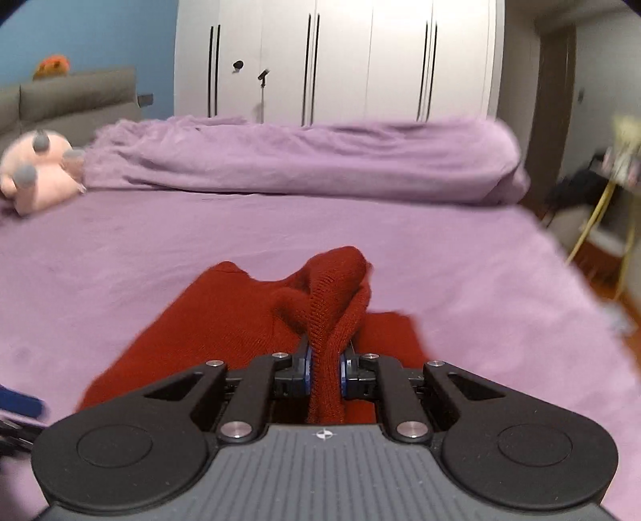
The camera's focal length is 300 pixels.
Can you measure the point at (x=563, y=163) to the point at (x=406, y=183)? Measure in m. Leave out the unit.

2.731

If I drew a straight line from the point at (x=572, y=295) to the point at (x=468, y=104), how long would it be? Measure in m. Leave out the unit.

1.811

distance camera the point at (x=92, y=360)
Measure in m. Leave out the unit.

0.235

nearer the camera? the point at (x=406, y=183) or the point at (x=468, y=104)

point at (x=406, y=183)

